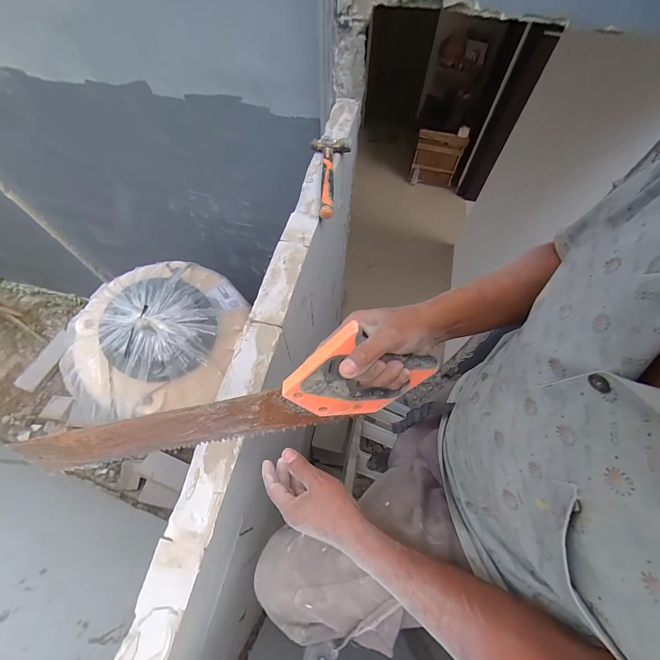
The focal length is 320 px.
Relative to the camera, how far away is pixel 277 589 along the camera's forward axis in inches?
17.33

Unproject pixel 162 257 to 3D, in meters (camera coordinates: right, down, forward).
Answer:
(-1.124, -0.485, 2.136)

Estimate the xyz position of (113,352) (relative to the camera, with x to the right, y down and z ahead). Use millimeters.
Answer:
(-826, 86, 1220)

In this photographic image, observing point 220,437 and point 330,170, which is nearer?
point 220,437

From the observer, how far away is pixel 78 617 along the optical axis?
0.941 metres

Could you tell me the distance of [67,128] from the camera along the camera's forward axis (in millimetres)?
1364

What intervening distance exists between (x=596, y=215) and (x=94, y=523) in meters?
2.085

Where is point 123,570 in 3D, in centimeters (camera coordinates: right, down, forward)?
(-79.9, 93.0, 123.4)

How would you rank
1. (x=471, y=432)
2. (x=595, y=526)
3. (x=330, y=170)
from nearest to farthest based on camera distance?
(x=595, y=526) < (x=471, y=432) < (x=330, y=170)

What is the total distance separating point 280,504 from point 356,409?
14.8 cm

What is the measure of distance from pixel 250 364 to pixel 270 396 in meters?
0.248

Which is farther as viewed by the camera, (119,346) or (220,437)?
(119,346)

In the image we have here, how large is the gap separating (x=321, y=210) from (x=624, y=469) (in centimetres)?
71.3

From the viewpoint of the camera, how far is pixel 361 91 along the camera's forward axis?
957 mm

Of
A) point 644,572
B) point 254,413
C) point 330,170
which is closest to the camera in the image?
point 644,572

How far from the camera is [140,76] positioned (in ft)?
3.520

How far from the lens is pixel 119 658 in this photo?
1.400 feet

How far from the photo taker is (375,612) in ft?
1.298

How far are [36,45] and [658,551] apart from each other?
5.889 ft

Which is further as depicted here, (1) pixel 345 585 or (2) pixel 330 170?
(2) pixel 330 170

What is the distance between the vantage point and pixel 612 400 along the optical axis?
19.0 centimetres

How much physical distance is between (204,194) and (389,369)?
1.516 metres

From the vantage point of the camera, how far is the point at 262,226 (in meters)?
1.661
